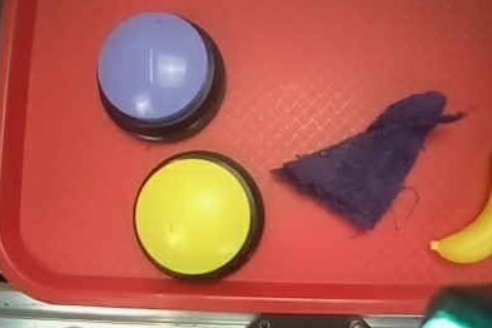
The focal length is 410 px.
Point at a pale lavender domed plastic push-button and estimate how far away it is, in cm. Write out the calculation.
Position in the image: (160, 68)
Endpoints: (160, 13), (160, 139)
Span in pixels = 139 - 13 = 126 px
Actual span ≈ 7.9 cm
Distance = focal length * actual span / span in pixels = 410 * 7.9 / 126 = 25.7 cm
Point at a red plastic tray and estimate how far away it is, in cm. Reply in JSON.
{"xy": [341, 8], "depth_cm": 29.3}
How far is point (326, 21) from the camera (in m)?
0.292
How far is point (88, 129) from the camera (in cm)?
28.4
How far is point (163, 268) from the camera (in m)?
0.251
